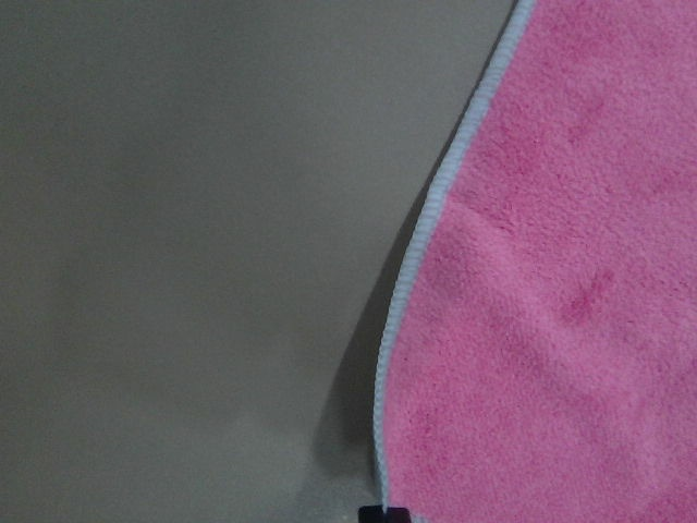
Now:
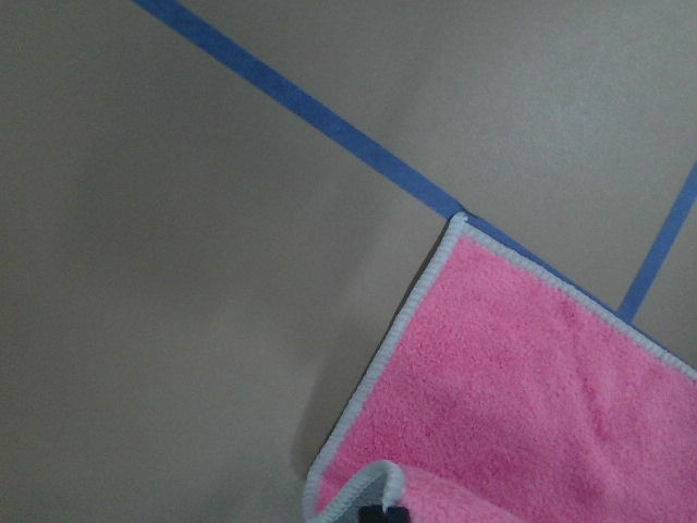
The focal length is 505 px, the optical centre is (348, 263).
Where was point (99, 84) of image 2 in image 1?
out of view
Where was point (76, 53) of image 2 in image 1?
out of view
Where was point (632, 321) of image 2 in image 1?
out of view
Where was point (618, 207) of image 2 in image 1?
out of view
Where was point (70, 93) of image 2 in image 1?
out of view
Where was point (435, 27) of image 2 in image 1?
out of view
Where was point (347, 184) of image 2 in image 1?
out of view
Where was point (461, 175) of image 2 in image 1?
out of view
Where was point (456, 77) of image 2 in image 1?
out of view
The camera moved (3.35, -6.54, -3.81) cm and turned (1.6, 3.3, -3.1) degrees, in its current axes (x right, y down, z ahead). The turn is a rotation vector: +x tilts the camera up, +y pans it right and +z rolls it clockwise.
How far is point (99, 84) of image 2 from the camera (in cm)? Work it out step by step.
Match in image 1: out of view, so can't triangulate
Depth by eye ≈ 20.2 cm
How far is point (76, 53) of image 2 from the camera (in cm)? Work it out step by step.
Match in image 1: out of view, so can't triangulate
Depth by eye ≈ 20.0 cm
